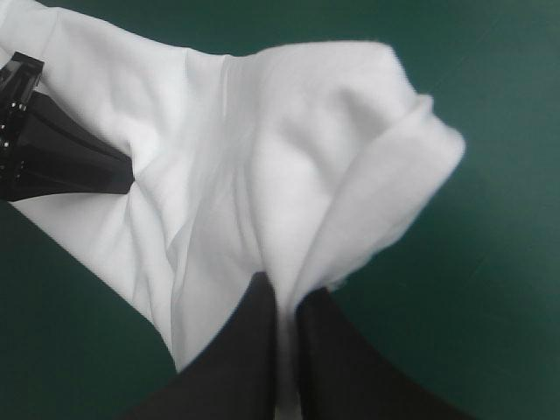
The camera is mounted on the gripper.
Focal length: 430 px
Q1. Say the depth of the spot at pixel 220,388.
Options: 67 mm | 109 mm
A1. 67 mm

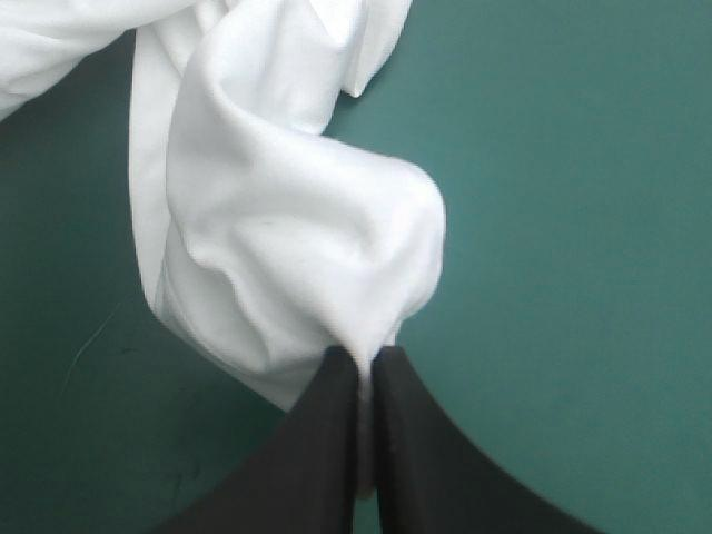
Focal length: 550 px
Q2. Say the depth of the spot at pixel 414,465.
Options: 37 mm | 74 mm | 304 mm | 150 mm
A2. 74 mm

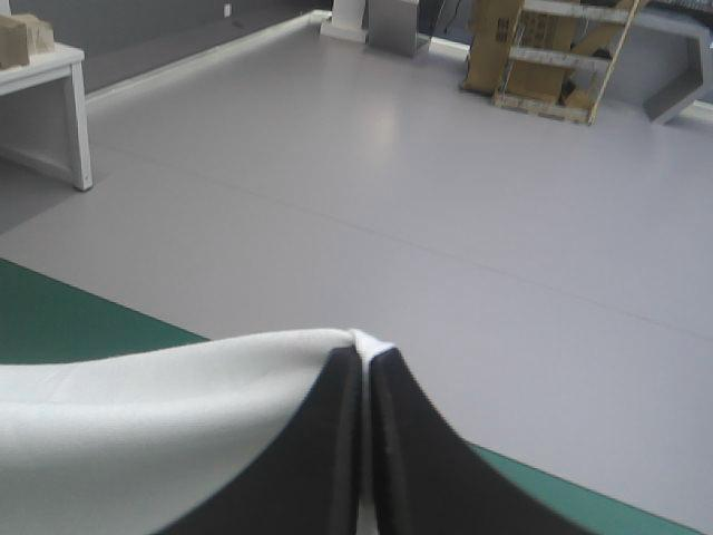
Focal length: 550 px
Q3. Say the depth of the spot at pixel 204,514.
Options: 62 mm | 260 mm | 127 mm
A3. 62 mm

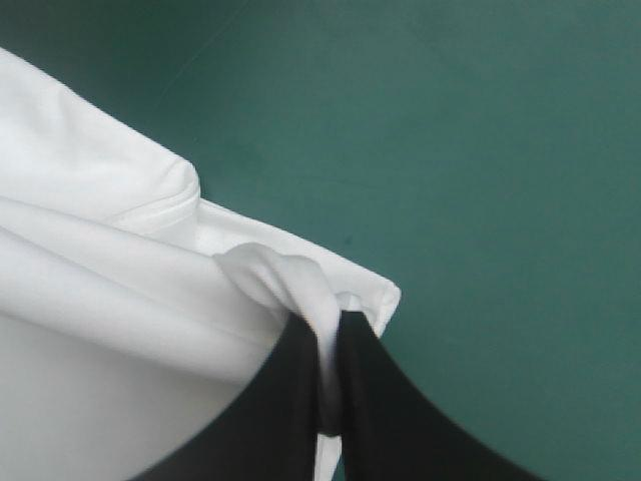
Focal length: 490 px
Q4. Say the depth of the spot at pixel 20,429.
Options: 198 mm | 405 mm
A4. 198 mm

